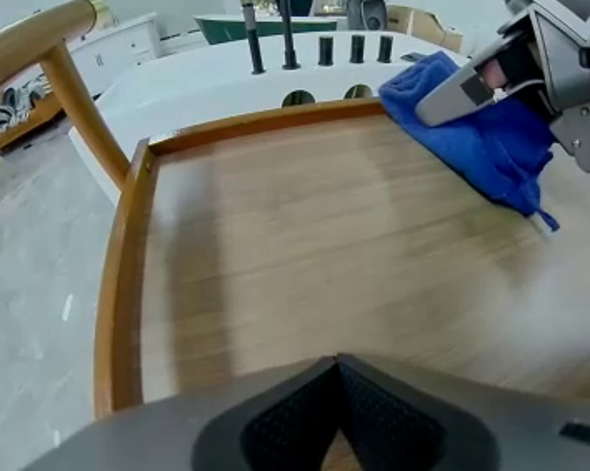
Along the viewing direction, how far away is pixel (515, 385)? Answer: It's roughly 8.5cm from the lens.
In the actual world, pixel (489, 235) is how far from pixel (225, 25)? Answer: About 246.7cm, straight-line.
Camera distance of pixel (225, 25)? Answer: Pixel (225, 25) sits about 173.6cm away.
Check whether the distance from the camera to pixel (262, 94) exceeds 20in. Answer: yep
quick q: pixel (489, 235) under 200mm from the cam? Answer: yep
